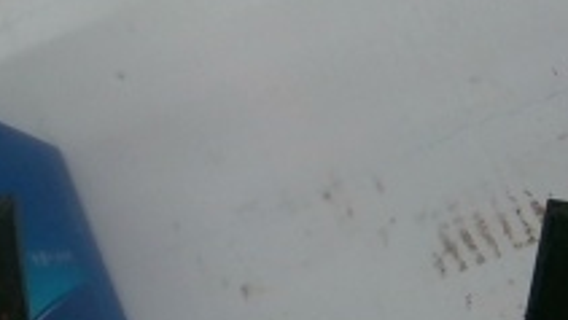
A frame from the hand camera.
Work out how far the blue carton at (49,305) is from the camera's viewpoint. Measure in inches. A rough figure will do. Don't use digits.
Nine inches.
What's the camera depth reading for the spot at (534,116)? Measure in inches. A rough figure will do. Don't use digits.
Fourteen inches.
Tell me if the spot at (259,98) is beyond 9.7 inches from the camera. Yes or no?
Yes.
Q: distance between the blue carton at (49,305) and the spot at (92,22)? Measure in inches. A rough figure will do. Don't use digits.
Eight inches.
Please tell me the depth of the spot at (259,100) as seen from the camera. Measure in inches. A rough figure will do. Don't use digits.
Fourteen inches.
How far is it from the spot at (259,100) over to the spot at (534,116)? Measure in inches. A rough figure will do. Don't use digits.
Six inches.
I'd like to know the distance between the spot at (152,178) and the spot at (453,114). Measure in inches. A rough figure will do. Don't use digits.
Seven inches.
the depth at the spot at (453,114)? Measure in inches. A rough figure will do. Don't use digits.
Fourteen inches.
